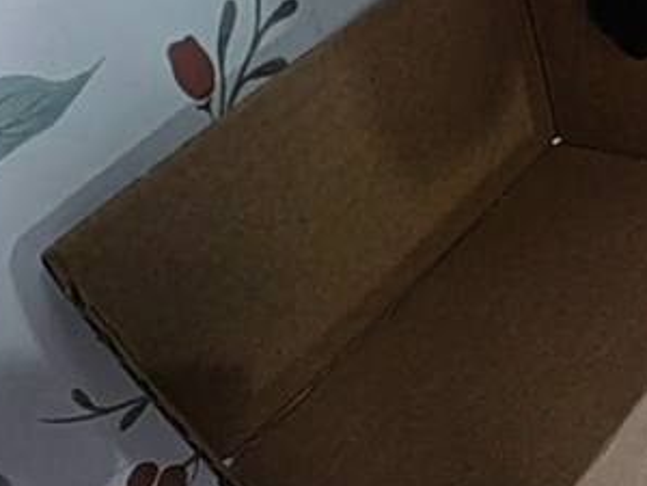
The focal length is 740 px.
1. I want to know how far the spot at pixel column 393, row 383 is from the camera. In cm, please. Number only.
12.9
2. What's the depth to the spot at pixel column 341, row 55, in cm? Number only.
12.4
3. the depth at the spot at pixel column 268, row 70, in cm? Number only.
12.3
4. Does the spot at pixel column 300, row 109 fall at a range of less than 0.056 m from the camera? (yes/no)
No.
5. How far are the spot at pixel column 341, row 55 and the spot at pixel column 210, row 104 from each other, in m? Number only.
0.025
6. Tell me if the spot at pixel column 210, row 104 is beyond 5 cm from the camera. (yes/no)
Yes.
